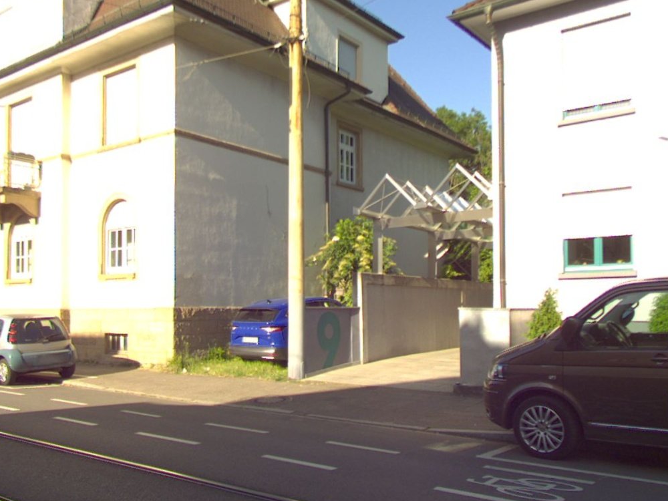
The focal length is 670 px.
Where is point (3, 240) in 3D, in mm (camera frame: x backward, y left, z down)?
(-19899, 10300, -335)

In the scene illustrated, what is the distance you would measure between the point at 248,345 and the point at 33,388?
489 cm

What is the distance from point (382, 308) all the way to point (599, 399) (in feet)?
30.5

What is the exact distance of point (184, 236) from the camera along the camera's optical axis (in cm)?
1624

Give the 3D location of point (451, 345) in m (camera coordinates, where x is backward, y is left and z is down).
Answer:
(-19.13, -3.29, 2.61)

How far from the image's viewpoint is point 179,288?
16.0 metres

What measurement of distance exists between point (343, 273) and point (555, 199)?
8099 millimetres

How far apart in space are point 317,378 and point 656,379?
8065 mm

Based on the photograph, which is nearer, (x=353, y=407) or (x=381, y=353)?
(x=353, y=407)

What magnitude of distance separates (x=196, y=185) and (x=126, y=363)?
15.7 feet

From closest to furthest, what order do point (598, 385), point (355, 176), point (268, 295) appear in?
point (598, 385) → point (268, 295) → point (355, 176)

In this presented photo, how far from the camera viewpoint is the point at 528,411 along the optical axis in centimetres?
743

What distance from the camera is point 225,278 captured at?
17.4 m

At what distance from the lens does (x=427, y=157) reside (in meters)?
29.2

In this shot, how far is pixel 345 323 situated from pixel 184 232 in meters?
4.64

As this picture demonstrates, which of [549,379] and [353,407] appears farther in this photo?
[353,407]

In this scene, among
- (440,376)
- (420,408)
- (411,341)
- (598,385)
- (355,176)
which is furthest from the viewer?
(355,176)

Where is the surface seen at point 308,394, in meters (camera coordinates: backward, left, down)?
(-12.40, 0.48, 2.63)

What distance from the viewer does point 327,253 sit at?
792 inches

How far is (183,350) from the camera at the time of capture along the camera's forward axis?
1591 centimetres

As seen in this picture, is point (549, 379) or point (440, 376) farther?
point (440, 376)

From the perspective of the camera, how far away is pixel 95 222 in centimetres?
1775

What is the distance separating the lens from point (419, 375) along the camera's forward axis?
13910 millimetres
